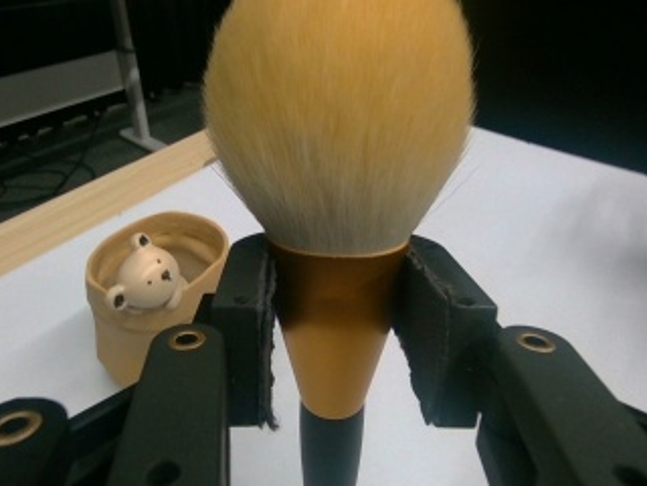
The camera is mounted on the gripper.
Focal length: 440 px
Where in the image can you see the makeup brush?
(336, 142)
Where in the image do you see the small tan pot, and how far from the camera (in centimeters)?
(154, 290), 18.9 cm
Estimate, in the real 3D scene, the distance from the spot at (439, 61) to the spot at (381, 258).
3.6 cm
